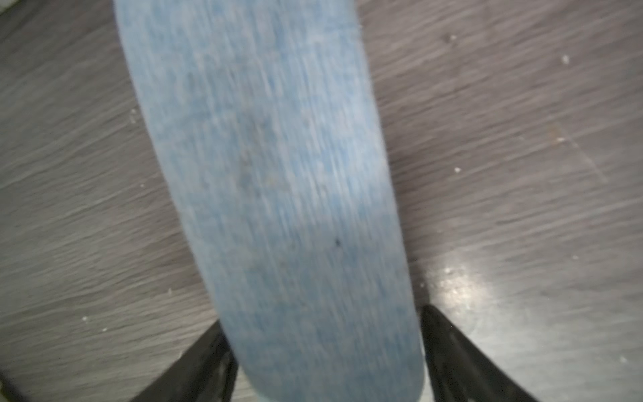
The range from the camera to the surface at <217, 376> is 0.08m.
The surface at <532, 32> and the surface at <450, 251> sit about 0.07m from each other.
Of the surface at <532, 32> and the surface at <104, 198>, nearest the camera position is the surface at <532, 32>.
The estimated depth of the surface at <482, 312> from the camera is 0.09m.
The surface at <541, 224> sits 0.08m from the camera.
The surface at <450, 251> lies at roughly 0.08m from the camera.
